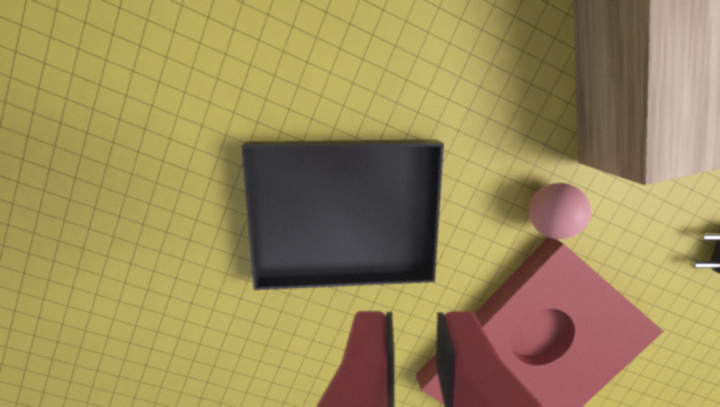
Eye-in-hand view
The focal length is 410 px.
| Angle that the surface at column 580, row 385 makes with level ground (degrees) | 0 |
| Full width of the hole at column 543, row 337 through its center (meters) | 0.04 |
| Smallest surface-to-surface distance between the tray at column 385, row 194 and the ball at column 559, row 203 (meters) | 0.05 |
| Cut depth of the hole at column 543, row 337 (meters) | 0.01 |
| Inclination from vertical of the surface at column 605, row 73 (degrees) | 0 |
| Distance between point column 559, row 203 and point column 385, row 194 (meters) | 0.09 |
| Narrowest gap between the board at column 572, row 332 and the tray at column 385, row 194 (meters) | 0.04 |
